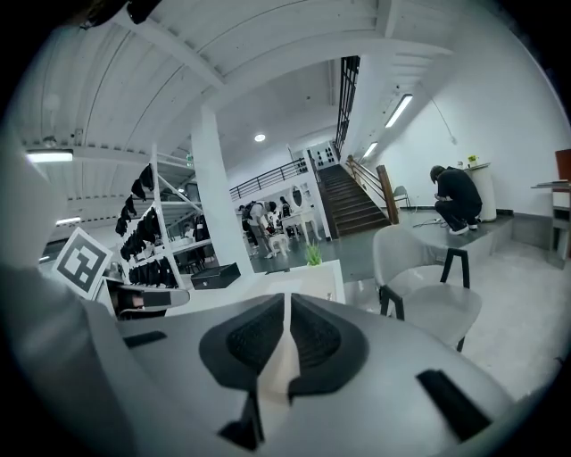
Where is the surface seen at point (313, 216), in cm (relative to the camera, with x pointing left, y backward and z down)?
(-59.8, -321.2, -29.6)

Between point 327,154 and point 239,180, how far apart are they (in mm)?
5394

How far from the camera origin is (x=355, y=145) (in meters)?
3.74

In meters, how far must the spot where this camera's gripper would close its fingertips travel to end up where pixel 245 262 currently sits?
1.45

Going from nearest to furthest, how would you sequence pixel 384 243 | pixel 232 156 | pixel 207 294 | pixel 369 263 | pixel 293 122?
pixel 207 294, pixel 384 243, pixel 369 263, pixel 293 122, pixel 232 156

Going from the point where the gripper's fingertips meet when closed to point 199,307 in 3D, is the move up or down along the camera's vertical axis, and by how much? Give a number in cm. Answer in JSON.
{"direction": "down", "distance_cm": 26.4}

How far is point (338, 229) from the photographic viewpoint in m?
3.09

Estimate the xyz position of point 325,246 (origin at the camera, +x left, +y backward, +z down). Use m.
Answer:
(-0.742, -2.685, 0.372)

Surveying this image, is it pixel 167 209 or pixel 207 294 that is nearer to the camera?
pixel 207 294

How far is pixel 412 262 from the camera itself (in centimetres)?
60.4

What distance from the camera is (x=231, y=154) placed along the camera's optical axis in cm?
687.5

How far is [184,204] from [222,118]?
237.15 inches

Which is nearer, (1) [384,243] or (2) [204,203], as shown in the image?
(1) [384,243]

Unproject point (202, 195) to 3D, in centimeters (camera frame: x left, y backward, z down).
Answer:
(91.5, -125.5, -34.5)

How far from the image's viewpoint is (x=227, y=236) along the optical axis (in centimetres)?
132.8

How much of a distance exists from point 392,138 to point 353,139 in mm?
1189

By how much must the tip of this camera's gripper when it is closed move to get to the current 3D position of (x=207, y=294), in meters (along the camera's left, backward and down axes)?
(0.383, -0.444, 0.261)

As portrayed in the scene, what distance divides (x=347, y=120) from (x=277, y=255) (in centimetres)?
471.6

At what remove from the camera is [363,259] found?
170.4 cm

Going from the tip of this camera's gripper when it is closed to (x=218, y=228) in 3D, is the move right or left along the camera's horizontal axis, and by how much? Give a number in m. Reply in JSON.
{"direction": "left", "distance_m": 0.715}

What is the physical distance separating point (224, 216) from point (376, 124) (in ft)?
14.25

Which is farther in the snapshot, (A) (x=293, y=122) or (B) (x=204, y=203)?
(A) (x=293, y=122)

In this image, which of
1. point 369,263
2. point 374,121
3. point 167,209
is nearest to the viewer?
point 167,209

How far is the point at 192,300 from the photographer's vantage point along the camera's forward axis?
506 millimetres

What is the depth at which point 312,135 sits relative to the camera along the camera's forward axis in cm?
667.3

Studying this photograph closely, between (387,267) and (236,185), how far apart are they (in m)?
8.31

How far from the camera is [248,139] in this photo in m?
6.37
